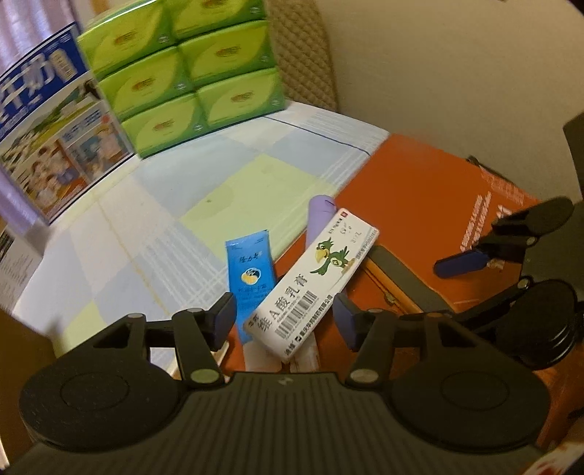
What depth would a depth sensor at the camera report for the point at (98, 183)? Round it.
40 centimetres

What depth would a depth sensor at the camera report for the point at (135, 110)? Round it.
34 centimetres

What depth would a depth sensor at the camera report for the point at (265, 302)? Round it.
18 centimetres

